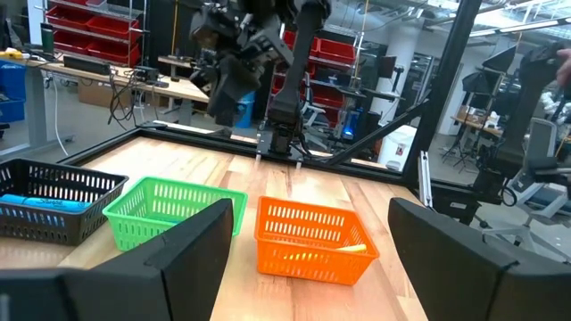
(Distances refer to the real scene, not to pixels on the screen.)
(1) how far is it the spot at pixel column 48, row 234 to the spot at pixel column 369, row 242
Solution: 15.0 inches
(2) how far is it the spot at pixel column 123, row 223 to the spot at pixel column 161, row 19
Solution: 159.3 inches
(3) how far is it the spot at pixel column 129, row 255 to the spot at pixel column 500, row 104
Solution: 184.8 inches
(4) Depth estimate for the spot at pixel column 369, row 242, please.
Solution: 14.7 inches
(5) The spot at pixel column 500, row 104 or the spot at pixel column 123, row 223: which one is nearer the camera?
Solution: the spot at pixel column 123, row 223
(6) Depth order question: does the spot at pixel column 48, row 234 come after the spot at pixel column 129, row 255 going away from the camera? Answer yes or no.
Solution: yes
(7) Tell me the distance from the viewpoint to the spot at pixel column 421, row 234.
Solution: 3.3 inches
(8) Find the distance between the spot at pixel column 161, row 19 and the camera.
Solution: 142.0 inches
